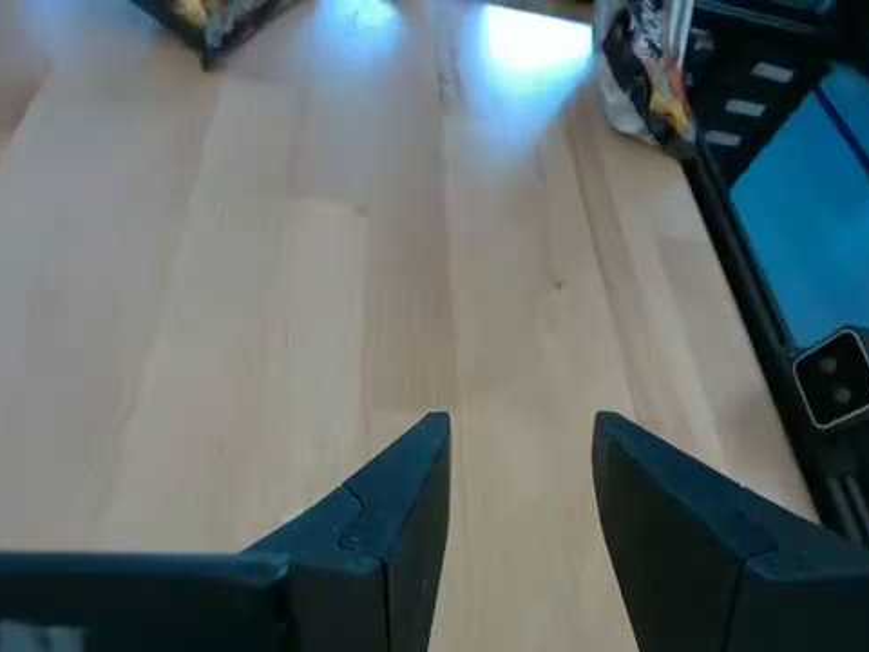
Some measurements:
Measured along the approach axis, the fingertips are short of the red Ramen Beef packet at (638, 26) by 37 cm.
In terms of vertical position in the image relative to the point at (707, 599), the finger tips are further up.
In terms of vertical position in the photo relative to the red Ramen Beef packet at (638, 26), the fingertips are further down.
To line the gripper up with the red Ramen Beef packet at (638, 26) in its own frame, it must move 12 cm up.
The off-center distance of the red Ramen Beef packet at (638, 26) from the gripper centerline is 11 cm right.
